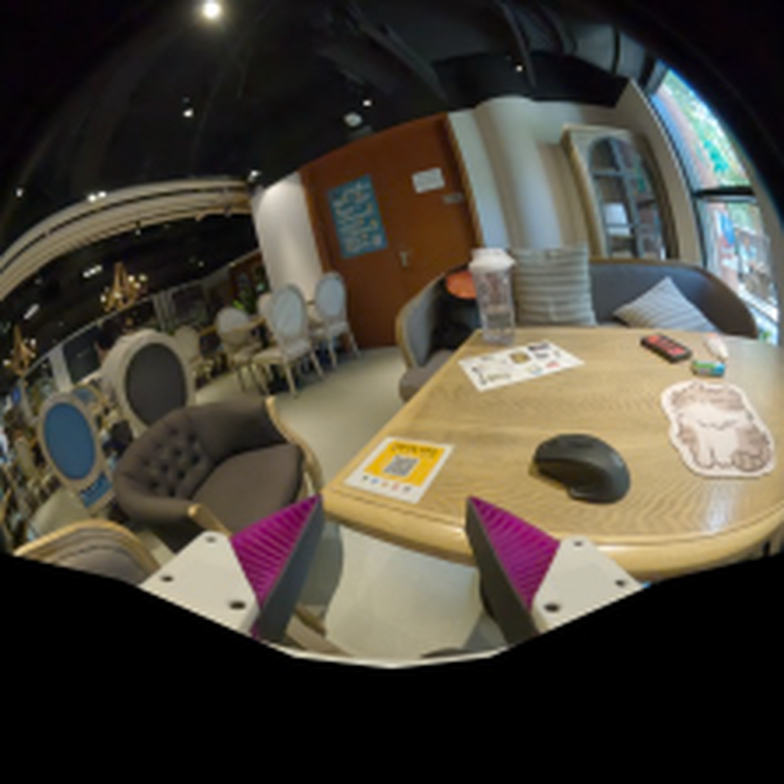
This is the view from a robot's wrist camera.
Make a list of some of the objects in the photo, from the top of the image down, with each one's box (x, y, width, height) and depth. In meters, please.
1. brown wooden door: [301, 116, 179, 230], 2.795 m
2. white printed paper: [413, 168, 31, 24], 2.513 m
3. striped pillow: [511, 245, 84, 81], 1.287 m
4. clear plastic bottle: [469, 248, 45, 98], 0.589 m
5. round back chair: [315, 273, 31, 53], 3.109 m
6. round back chair: [270, 284, 42, 70], 2.665 m
7. round back chair: [217, 308, 35, 42], 3.148 m
8. round back chair: [116, 332, 80, 102], 1.200 m
9. white printed paper: [458, 343, 123, 49], 0.554 m
10. brown tufted armchair: [112, 396, 210, 157], 1.004 m
11. black computer mouse: [536, 434, 94, 70], 0.235 m
12. yellow QR code card: [346, 438, 106, 66], 0.365 m

